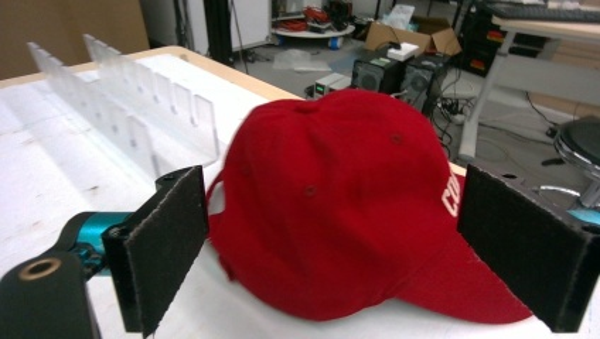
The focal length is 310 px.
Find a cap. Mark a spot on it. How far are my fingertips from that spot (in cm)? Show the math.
Where the fingertips would meet: at (324, 187), depth: about 11.2 cm
Cap: at (340, 197), depth: about 16.8 cm
Ahead = object depth - fingertip depth = 16.8 - 11.2 = 5.6 cm
Right of the fingertips: about 1.3 cm
Down from the fingertips: about 0.9 cm
Straight-line distance = sqrt(ahead^2 + right^2 + down^2) = sqrt(5.6^2 + 1.3^2 + 0.9^2) = 5.8 cm
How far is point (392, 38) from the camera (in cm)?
238.1
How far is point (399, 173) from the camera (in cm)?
18.6
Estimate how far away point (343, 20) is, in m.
3.002
